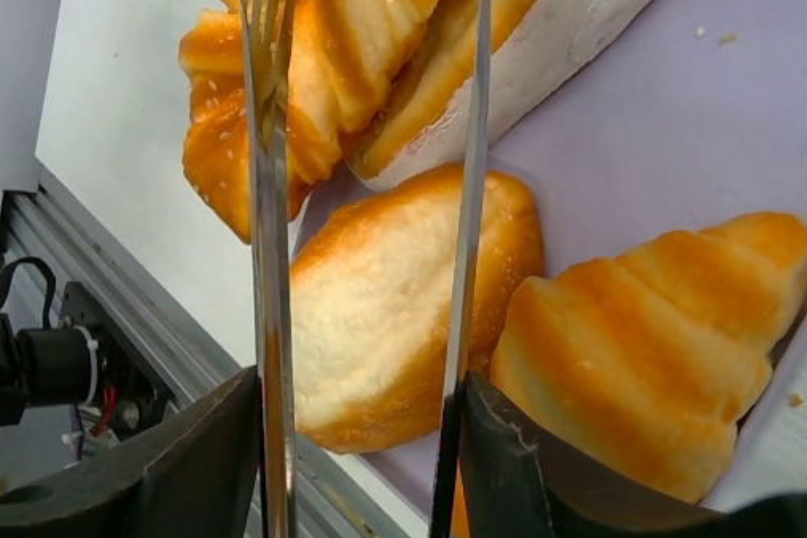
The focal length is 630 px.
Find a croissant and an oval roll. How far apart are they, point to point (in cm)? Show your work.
Croissant: pixel (642, 355), depth ~ 17.0 cm
Oval roll: pixel (387, 307), depth ~ 22.0 cm
Difference across the image ~ 7.1 cm
Depth difference = 22.0 - 17.0 = 5.0 cm
Distance = sqrt(difference across the image**2 + depth difference**2) = sqrt(7.1**2 + 5.0**2) = 8.7 cm
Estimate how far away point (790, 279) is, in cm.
16.5
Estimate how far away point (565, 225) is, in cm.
23.2
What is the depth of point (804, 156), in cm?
17.9
